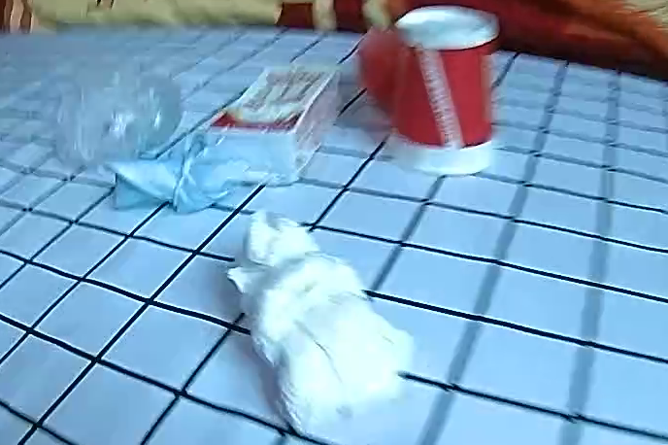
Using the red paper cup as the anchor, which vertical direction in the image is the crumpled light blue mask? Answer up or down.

Down

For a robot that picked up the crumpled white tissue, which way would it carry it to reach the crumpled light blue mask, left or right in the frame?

Left

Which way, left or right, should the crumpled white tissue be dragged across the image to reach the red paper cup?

Right

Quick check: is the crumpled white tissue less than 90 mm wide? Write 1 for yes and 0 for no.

1

